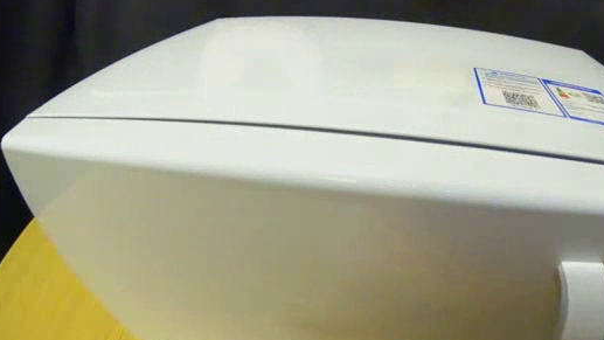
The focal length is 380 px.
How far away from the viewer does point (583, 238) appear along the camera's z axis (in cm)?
9.8

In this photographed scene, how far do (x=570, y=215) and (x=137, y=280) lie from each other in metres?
0.225

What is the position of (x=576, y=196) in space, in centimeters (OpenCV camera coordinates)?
(8.4, 0.9, 9.3)

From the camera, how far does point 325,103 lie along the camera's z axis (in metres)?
0.151

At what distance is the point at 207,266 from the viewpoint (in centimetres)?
16.7

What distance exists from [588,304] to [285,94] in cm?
15.6

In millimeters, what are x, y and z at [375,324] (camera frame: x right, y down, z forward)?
(30, 83, 162)

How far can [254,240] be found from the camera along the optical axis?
14.3 cm

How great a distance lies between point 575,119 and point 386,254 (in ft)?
0.355

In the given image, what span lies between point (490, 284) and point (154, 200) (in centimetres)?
14.0

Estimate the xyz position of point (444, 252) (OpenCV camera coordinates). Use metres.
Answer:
(0.048, 0.033, 0.119)

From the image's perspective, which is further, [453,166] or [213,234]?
[213,234]

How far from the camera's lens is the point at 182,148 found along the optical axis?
13.4cm

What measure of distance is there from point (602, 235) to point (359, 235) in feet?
0.283

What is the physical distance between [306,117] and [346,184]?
41 mm

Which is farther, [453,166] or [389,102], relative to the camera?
[389,102]

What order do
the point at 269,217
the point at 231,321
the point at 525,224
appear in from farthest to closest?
the point at 231,321
the point at 269,217
the point at 525,224

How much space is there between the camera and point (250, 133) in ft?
0.446

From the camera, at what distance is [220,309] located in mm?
192

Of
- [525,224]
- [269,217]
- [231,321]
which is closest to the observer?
[525,224]

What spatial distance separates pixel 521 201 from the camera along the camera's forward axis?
9.8 cm

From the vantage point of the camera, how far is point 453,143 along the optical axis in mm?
121

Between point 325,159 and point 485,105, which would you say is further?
point 485,105
